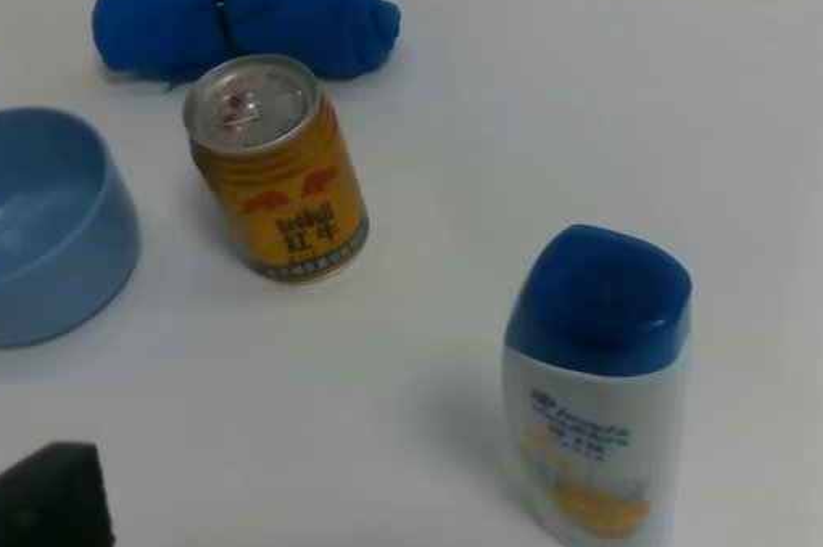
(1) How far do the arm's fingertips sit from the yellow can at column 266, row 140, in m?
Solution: The distance separating the yellow can at column 266, row 140 from the fingertips is 0.327 m.
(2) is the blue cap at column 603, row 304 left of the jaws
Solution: no
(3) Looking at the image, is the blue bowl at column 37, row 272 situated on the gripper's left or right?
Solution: In this image, the blue bowl at column 37, row 272 sits on the gripper's left.
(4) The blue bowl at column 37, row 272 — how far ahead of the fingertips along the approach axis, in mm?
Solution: The gripper's remaining advance to be level with the blue bowl at column 37, row 272 is 304 mm.
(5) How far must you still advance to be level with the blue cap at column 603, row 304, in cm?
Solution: The axial distance from the jaws to the blue cap at column 603, row 304 is 13.5 cm.
